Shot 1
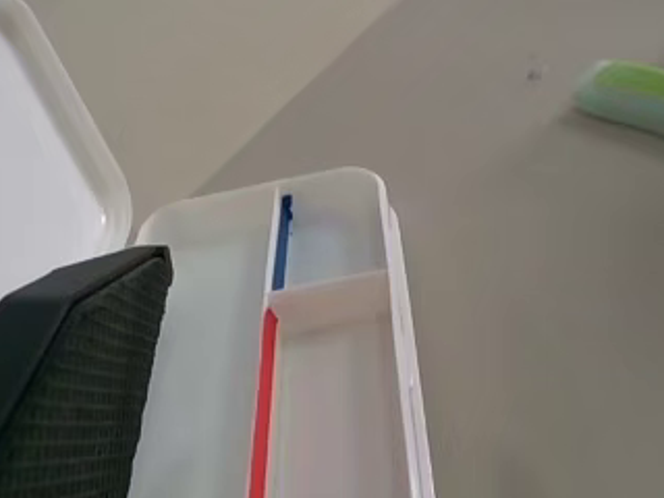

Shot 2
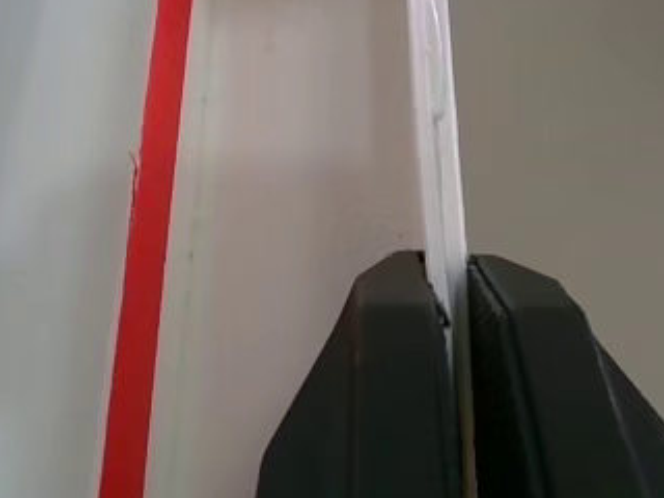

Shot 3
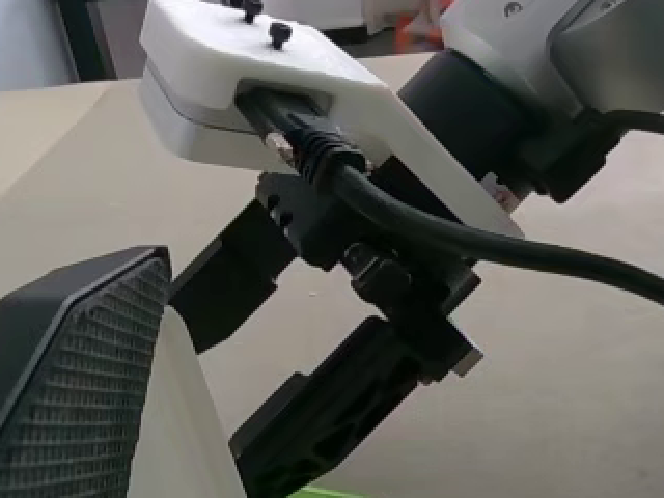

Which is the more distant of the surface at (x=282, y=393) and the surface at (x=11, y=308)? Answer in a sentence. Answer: Of the pair the surface at (x=282, y=393) and the surface at (x=11, y=308), the one farther out is the surface at (x=282, y=393).
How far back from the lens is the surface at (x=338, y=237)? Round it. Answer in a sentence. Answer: The distance between the lens and the surface at (x=338, y=237) is 20 cm.
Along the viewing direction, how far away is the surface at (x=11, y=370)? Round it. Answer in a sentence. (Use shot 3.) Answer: The image puts the surface at (x=11, y=370) at a depth of 7 cm.
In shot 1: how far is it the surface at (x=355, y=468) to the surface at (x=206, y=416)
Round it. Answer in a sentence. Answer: The distance separating the surface at (x=355, y=468) and the surface at (x=206, y=416) is roughly 5 cm.
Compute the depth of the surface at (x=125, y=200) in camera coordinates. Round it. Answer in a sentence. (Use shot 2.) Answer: From the lens, the surface at (x=125, y=200) is about 13 cm away.
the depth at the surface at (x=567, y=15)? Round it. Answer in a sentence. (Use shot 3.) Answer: The surface at (x=567, y=15) lies at roughly 19 cm from the camera.
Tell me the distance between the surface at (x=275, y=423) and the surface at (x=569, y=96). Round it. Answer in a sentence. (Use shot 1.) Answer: The surface at (x=275, y=423) and the surface at (x=569, y=96) are 19 cm apart.
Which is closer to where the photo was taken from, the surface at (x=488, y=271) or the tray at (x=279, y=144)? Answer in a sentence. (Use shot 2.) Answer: Between the surface at (x=488, y=271) and the tray at (x=279, y=144), the lens is nearest to the surface at (x=488, y=271).
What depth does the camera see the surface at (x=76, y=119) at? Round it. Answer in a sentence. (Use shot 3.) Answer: The surface at (x=76, y=119) appears at a camera distance of 66 cm.
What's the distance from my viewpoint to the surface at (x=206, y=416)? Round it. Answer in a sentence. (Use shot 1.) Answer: The z-distance from the camera to the surface at (x=206, y=416) is 23 cm.
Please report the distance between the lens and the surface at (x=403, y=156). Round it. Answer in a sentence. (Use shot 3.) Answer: Looking through the camera, the surface at (x=403, y=156) is about 18 cm away.
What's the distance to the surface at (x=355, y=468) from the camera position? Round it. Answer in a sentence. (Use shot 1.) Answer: From the lens, the surface at (x=355, y=468) is about 20 cm away.
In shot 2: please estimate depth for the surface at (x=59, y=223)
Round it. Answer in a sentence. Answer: Seen from the camera, the surface at (x=59, y=223) lies at a depth of 13 cm.
